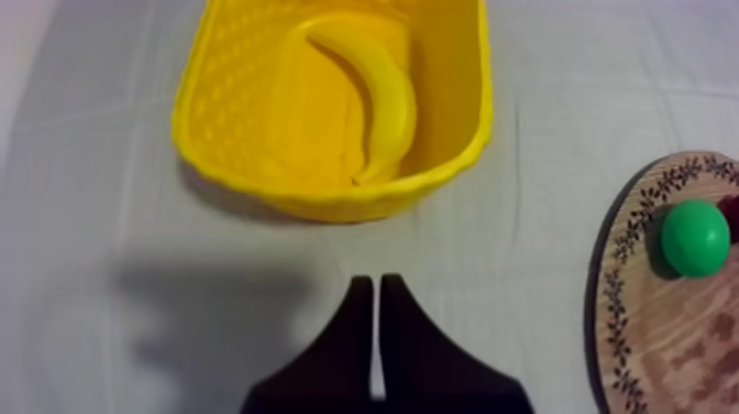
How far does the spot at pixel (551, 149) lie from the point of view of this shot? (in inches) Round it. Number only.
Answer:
14
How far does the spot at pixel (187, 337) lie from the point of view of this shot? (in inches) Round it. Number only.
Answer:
12
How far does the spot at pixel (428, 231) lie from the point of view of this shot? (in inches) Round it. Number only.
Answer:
13
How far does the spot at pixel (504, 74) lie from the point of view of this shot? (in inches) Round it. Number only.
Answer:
15
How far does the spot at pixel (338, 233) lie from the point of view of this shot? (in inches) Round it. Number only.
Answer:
13
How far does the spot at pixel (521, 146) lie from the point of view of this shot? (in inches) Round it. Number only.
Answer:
14
